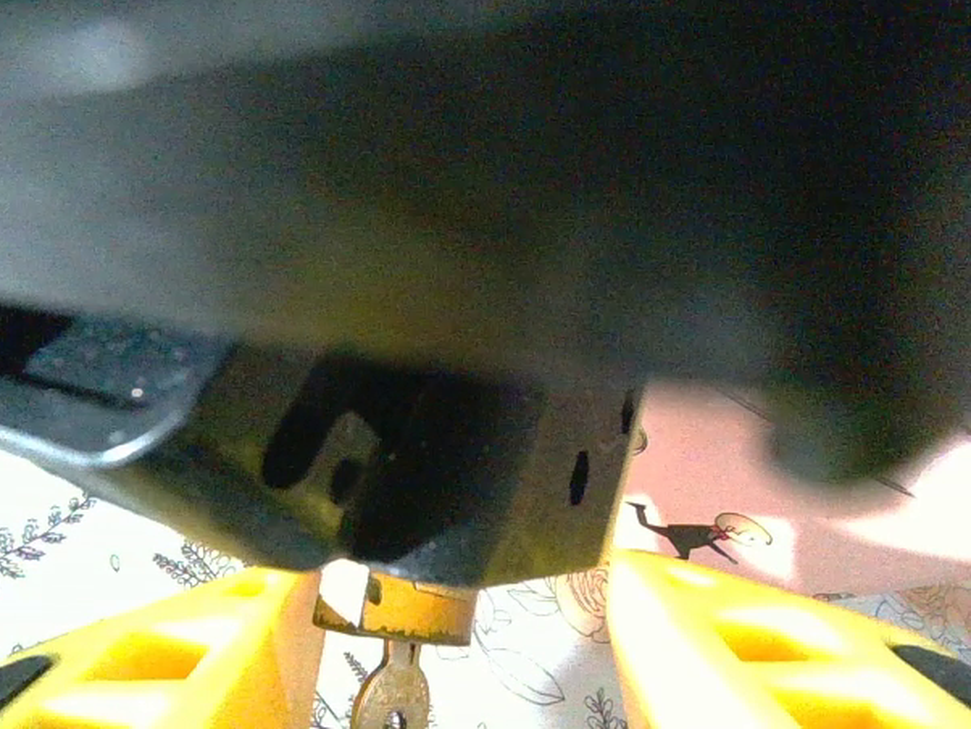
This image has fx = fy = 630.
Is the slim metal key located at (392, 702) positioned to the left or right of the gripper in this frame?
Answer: left
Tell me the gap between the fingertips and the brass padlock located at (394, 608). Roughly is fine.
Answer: 2 centimeters
